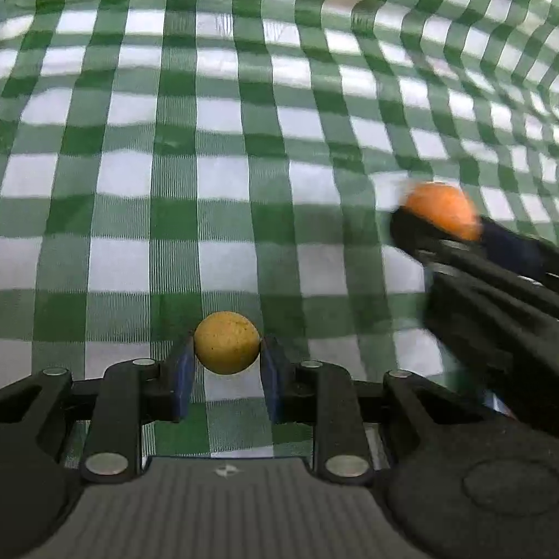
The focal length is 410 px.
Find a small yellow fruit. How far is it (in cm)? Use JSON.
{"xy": [227, 339], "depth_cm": 14.2}
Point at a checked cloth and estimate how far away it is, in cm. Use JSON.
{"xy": [190, 96], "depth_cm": 28.1}
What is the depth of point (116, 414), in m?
0.075
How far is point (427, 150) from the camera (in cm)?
31.0
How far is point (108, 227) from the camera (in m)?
0.222
